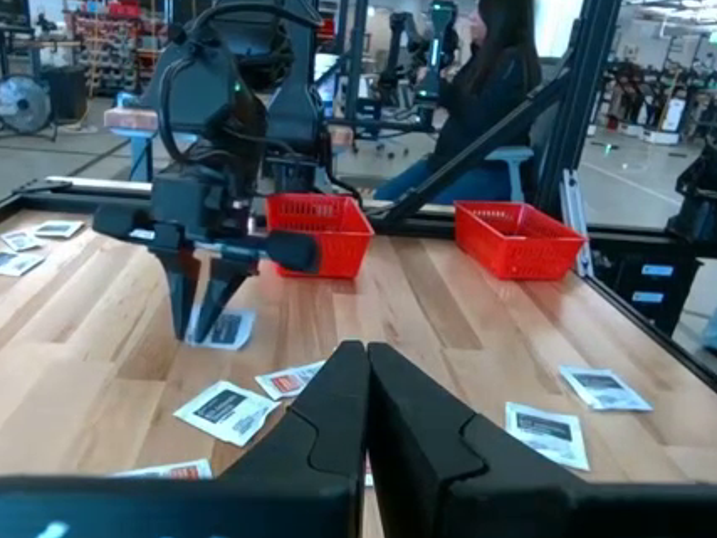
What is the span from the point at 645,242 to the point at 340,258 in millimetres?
468

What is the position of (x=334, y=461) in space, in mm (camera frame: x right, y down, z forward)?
(-3, 21, 60)

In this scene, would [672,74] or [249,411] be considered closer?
[249,411]

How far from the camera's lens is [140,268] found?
1.928 ft

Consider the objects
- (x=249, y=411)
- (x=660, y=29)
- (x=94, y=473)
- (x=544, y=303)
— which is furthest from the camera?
(x=660, y=29)

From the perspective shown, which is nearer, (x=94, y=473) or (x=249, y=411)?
(x=94, y=473)

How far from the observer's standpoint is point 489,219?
0.771 meters

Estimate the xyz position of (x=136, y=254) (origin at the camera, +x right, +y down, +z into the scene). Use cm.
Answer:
(-26.1, -1.7, 62.3)

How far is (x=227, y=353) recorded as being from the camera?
0.445 meters

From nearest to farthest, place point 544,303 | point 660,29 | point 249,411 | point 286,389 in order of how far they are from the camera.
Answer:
point 249,411 < point 286,389 < point 544,303 < point 660,29

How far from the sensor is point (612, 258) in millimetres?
797

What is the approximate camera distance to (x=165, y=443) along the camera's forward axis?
0.338 meters

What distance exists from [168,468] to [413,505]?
11.42 inches

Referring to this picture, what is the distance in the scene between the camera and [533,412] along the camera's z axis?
41.2 cm

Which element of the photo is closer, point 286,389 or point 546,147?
point 286,389

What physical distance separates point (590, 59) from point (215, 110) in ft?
1.839

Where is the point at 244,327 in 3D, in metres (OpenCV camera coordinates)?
(-0.105, 0.053, 0.492)

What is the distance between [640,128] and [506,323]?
147.26 inches

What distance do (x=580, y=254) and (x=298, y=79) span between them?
0.421 m

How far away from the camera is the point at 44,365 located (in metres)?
0.400

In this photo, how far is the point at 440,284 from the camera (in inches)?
24.74

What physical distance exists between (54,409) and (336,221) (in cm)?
43.4

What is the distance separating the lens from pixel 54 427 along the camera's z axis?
0.339 meters
